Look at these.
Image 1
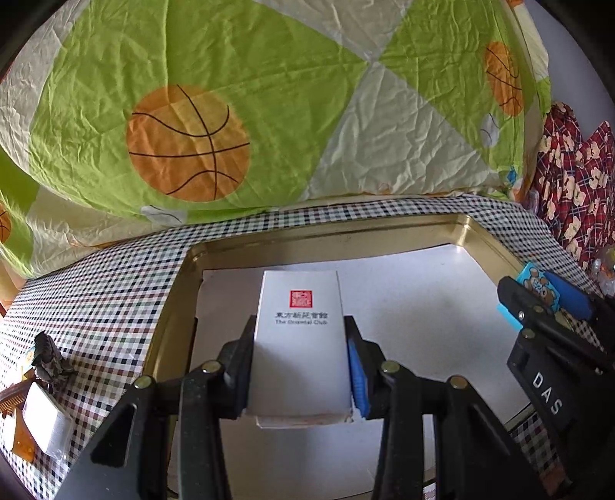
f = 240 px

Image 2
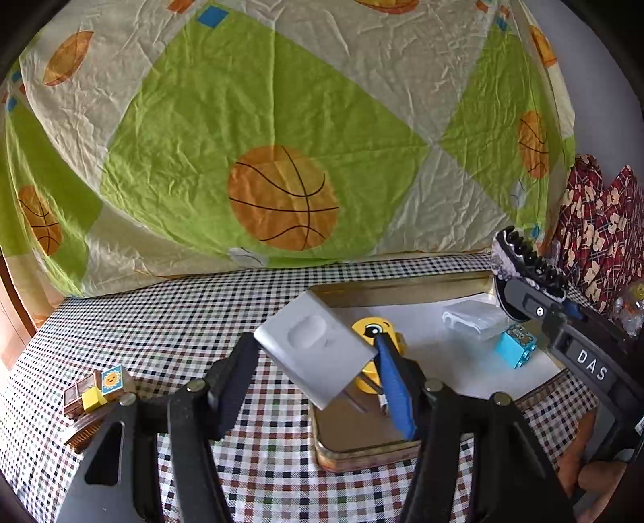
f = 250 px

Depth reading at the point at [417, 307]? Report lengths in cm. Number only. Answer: 30.5
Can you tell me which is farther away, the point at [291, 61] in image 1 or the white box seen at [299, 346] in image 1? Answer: point at [291, 61] in image 1
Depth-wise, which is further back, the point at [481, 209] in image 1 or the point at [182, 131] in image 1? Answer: point at [481, 209] in image 1
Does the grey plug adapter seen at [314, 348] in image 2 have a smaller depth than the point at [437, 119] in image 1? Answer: yes
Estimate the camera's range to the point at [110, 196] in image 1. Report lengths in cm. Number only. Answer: 24.1
